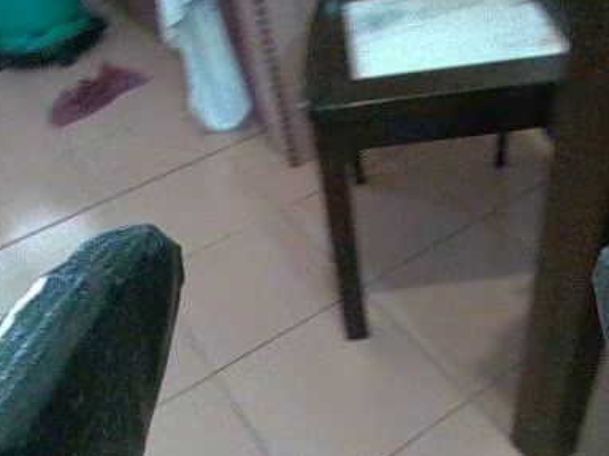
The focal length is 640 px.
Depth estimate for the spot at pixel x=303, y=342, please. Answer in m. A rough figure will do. 0.99 metres
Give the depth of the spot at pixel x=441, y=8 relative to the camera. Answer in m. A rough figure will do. 0.87 metres
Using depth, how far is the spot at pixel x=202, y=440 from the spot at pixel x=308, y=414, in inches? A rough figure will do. 6 inches
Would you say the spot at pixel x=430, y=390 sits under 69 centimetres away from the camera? no
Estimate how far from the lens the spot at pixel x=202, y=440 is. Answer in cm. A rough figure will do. 90 centimetres
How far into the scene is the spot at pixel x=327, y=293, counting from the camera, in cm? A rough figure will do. 105 centimetres
